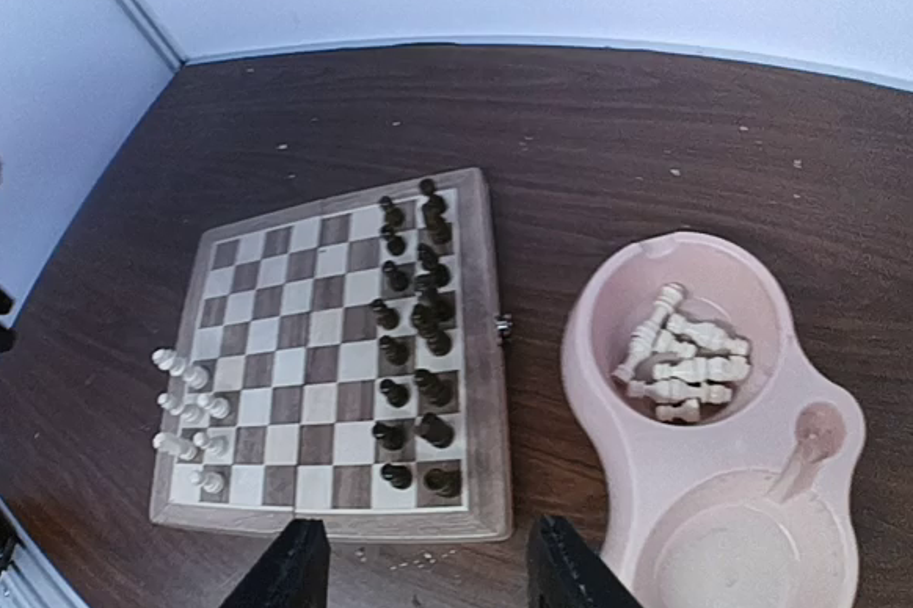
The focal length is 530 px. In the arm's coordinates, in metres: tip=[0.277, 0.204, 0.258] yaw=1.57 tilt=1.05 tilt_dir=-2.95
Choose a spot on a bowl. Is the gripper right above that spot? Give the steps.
Bowl: at (589, 390)
Going straight down, the gripper lands at: (556, 565)
Offset right in the picture ≈ 0.033 m
Offset up in the picture ≈ 0.098 m
Picture right, in the arm's axes = (cos(yaw), sin(yaw)) = (cos(1.57), sin(1.57)) = (0.001, 1.000)
Picture up, in the arm's axes = (-sin(yaw), cos(yaw)) = (-1.000, 0.001)
Move = offset right * picture right + offset up * picture up = 0.033 * (0.001, 1.000) + 0.098 * (-1.000, 0.001) = (-0.098, 0.033) m
New position = tip + move = (0.277, 0.204) + (-0.098, 0.033) = (0.179, 0.237) m
Distance to move = sqrt((-0.098)^2 + 0.033^2) = 0.103 m
Lined up (within 0.02 m)? 0.103 >= 0.02, so no
